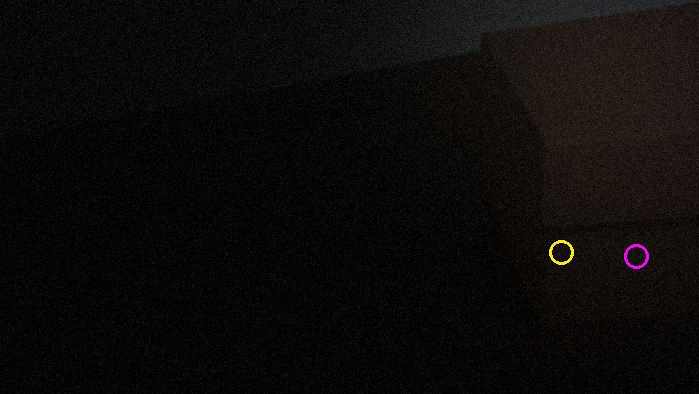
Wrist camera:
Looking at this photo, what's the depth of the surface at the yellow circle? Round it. Approximately 12 inches.
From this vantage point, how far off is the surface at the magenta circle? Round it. Approximately 12 inches.
